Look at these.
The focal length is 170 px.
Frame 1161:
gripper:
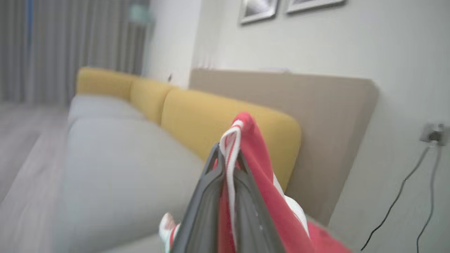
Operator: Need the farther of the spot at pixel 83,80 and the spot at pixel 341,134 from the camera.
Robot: the spot at pixel 83,80
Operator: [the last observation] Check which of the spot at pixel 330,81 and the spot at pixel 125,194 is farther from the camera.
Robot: the spot at pixel 330,81
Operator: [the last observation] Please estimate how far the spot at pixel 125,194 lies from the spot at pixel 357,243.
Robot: 115.7 cm
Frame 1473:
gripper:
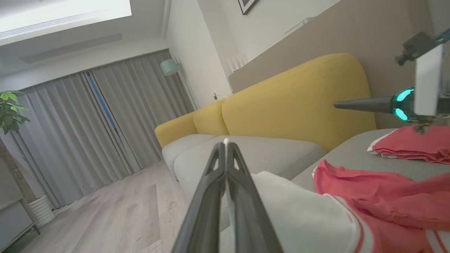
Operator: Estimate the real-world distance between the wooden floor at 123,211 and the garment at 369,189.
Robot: 198.6 cm
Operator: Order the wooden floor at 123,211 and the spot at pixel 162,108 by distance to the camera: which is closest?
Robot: the wooden floor at 123,211
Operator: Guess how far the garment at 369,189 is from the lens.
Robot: 30.3 cm
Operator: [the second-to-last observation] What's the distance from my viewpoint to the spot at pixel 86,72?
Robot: 201.8 cm
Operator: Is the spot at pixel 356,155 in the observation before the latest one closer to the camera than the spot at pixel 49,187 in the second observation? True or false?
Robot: true
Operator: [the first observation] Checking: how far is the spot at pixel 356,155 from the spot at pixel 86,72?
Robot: 277.5 cm
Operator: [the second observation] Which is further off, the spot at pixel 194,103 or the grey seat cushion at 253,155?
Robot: the spot at pixel 194,103
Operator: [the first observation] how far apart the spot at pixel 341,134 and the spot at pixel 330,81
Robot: 25.2 cm
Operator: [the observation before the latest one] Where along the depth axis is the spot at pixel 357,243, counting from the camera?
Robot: 88.5 cm
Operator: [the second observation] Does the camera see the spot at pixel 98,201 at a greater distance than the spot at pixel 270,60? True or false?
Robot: true
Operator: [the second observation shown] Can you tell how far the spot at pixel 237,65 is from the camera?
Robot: 189.2 cm
